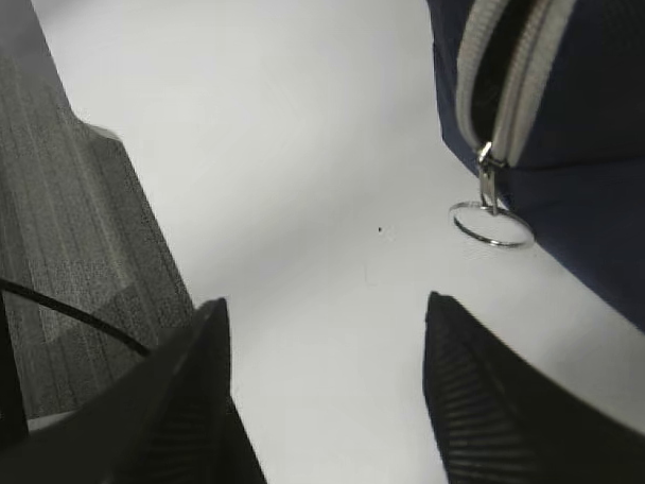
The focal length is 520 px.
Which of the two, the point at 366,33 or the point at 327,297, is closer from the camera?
the point at 327,297

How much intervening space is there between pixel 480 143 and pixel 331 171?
0.135 metres

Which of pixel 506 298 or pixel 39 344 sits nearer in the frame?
pixel 506 298

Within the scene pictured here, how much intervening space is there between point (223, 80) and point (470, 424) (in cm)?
30.7

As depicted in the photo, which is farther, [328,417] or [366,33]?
[366,33]

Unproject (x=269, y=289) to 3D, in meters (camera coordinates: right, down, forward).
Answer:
(-0.027, 0.024, 0.270)

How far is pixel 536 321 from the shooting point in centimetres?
21.9

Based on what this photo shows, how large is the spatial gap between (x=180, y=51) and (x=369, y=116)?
6.56 inches

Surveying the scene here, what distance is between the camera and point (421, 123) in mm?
278

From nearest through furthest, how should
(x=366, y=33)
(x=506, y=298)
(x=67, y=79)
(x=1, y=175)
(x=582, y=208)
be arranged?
(x=582, y=208), (x=506, y=298), (x=366, y=33), (x=67, y=79), (x=1, y=175)

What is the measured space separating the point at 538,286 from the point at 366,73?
0.522ft

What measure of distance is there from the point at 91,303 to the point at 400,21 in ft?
4.071

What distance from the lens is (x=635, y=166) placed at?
14.7 cm

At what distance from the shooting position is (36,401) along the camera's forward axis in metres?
1.282

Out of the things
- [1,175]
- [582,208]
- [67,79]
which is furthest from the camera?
[1,175]

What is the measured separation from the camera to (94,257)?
55.17 inches

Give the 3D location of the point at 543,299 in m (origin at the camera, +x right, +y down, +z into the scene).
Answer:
(0.094, 0.024, 0.221)

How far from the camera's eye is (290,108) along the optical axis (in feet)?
1.037

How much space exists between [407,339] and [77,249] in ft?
4.564

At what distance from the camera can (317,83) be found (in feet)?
1.039

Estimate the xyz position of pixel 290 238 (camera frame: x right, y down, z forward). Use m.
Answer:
(-0.017, -0.002, 0.278)

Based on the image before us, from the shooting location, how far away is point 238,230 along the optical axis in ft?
0.959

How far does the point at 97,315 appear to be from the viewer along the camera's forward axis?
131.9 cm
